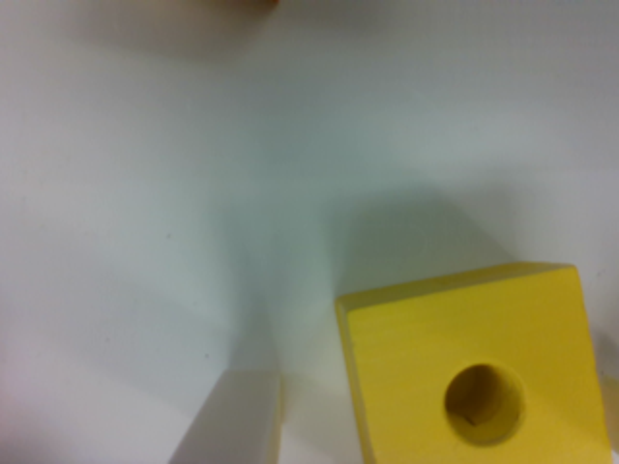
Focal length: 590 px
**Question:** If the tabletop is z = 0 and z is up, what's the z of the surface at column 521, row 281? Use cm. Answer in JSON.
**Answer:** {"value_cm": 2.9}

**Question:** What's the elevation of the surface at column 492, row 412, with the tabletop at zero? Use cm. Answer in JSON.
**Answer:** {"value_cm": 1.8}

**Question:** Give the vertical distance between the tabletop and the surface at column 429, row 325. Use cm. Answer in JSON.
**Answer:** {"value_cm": 3.0}

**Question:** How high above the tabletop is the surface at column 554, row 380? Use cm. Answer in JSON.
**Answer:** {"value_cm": 3.0}

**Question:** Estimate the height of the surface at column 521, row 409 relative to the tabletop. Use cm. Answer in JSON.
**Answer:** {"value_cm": 2.9}

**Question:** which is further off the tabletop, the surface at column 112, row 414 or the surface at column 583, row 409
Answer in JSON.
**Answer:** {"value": "surface at column 583, row 409"}

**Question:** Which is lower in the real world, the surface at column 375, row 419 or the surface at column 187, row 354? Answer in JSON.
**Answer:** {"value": "surface at column 187, row 354"}

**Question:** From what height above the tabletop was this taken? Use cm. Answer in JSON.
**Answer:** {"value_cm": 15.4}

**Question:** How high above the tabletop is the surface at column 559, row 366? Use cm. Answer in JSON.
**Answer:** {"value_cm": 3.0}

